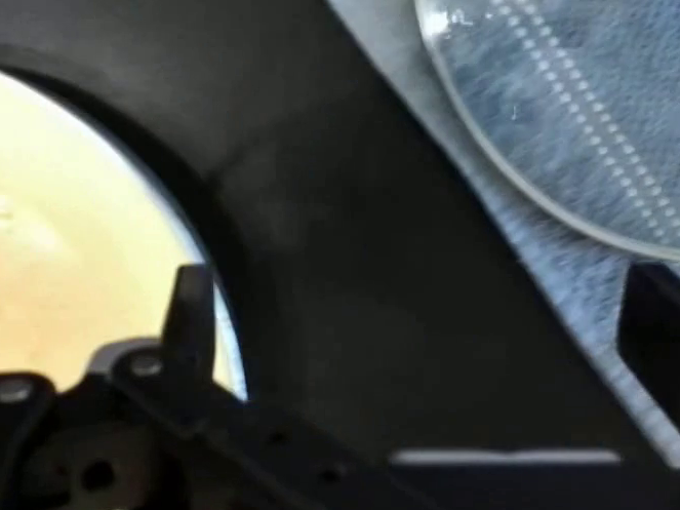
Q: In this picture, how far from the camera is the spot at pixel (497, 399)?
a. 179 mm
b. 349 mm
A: b
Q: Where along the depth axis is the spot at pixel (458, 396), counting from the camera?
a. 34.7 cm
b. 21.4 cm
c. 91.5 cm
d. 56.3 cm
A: a
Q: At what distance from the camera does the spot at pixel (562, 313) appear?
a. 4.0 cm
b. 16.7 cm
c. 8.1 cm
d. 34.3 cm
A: d
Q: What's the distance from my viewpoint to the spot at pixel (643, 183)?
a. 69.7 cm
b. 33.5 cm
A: b
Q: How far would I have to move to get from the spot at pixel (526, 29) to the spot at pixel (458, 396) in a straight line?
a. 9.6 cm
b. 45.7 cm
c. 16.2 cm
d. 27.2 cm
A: c
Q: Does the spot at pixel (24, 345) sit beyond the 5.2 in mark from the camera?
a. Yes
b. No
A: a
